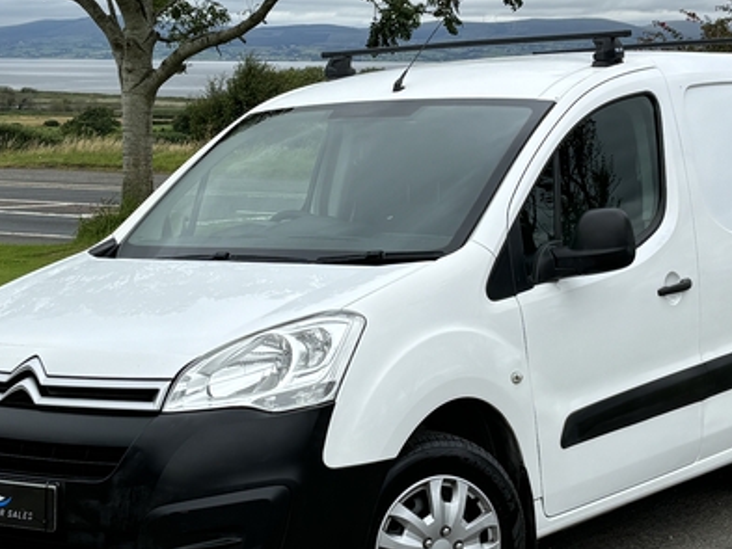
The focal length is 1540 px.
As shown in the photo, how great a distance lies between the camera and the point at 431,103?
5670mm

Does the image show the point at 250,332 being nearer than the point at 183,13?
Yes

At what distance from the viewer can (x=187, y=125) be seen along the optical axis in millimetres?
51783

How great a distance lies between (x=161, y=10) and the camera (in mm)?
16704

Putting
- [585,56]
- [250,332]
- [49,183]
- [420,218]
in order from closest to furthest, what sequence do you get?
1. [250,332]
2. [420,218]
3. [585,56]
4. [49,183]

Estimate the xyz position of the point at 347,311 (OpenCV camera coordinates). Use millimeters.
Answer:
(-54, 108, 4449)

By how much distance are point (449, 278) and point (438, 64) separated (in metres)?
1.75

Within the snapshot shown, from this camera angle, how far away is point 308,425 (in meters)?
4.25

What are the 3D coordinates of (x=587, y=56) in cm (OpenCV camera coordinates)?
(88, -87, 612)

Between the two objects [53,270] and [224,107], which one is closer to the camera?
[53,270]

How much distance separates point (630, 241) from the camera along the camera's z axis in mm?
5058

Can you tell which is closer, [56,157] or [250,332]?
[250,332]

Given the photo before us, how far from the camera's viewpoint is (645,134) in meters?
5.76

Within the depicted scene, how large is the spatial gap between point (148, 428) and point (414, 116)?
75.5 inches

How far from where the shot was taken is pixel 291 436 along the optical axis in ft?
13.9

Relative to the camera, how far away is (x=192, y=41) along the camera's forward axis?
16.9m

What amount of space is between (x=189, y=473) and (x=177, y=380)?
0.26 m

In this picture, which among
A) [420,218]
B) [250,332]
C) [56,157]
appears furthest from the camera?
[56,157]

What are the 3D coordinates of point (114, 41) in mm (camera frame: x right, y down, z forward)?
(-2697, -2497, 16484)

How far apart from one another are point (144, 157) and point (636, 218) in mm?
11542

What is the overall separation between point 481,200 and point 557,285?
38cm

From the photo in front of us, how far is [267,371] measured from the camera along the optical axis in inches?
171

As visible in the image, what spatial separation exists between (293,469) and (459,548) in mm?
719
